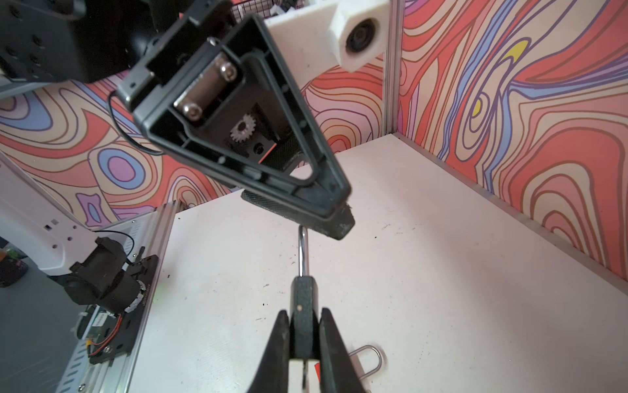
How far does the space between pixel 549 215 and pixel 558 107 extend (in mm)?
171

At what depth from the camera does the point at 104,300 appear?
1.289ft

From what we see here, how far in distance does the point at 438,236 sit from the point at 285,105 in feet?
1.407

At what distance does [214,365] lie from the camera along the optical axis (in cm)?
33.6

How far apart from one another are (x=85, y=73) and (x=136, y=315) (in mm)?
437

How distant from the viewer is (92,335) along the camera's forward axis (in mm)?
401

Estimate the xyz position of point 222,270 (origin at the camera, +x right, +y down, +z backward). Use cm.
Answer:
(-16.6, 14.6, -46.2)

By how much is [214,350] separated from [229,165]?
14.75 inches

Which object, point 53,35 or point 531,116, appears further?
point 531,116

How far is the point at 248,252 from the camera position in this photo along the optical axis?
48.2cm

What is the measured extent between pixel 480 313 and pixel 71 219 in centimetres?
62.2

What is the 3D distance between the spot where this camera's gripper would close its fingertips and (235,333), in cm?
33.2

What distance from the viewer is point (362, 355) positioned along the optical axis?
0.304 metres

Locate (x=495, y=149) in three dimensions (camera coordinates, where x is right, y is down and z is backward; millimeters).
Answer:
(392, -88, -444)

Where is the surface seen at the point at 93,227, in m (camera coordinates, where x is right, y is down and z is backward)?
(-0.640, 0.091, -0.679)

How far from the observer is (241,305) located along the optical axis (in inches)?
15.62

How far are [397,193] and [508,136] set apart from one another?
0.717ft

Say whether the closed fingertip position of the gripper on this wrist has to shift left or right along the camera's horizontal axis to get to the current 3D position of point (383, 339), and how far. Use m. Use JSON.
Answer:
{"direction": "right", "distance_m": 0.118}

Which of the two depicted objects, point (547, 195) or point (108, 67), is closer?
point (108, 67)

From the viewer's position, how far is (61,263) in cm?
32.3

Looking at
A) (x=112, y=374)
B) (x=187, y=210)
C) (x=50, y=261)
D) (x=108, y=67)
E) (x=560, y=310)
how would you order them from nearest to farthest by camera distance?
(x=108, y=67)
(x=560, y=310)
(x=50, y=261)
(x=112, y=374)
(x=187, y=210)

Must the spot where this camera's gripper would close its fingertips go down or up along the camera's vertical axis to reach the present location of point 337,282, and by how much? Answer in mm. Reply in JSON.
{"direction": "down", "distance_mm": 92}

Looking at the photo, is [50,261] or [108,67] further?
[50,261]

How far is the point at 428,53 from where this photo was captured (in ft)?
1.756

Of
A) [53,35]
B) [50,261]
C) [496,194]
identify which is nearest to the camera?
[53,35]

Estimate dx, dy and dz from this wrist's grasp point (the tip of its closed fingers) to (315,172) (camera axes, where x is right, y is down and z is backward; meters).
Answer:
(0.006, -0.059, 0.012)

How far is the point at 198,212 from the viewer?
629 mm
